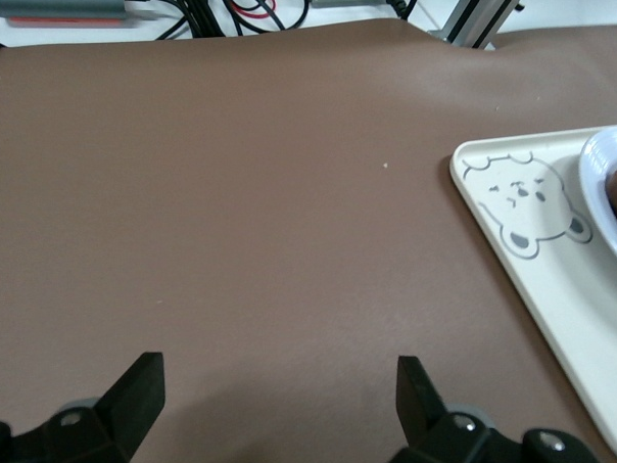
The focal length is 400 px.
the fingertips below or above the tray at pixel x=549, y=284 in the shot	below
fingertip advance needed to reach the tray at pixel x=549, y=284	14.4cm
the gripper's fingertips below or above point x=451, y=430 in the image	above
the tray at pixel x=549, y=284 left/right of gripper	right
